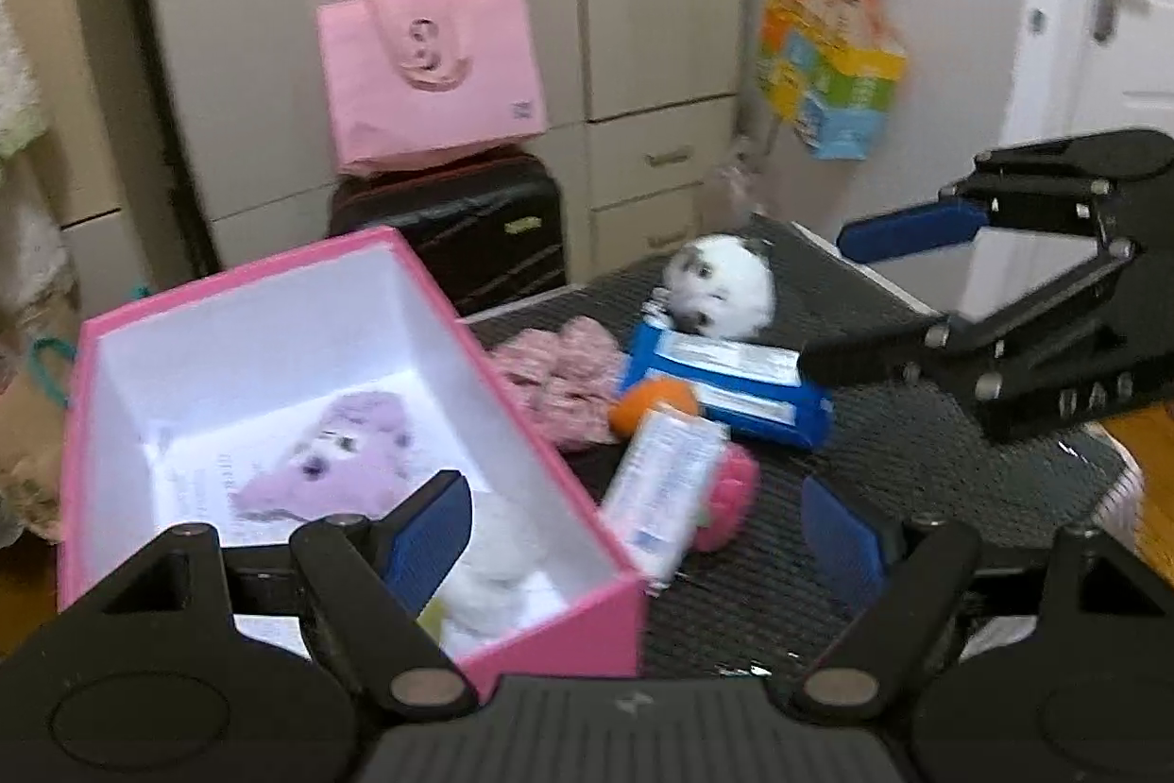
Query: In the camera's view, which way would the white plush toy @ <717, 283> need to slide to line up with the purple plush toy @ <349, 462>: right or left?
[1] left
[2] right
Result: [1]
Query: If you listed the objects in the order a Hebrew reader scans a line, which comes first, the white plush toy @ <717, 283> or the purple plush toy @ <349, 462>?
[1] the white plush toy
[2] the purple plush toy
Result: [1]
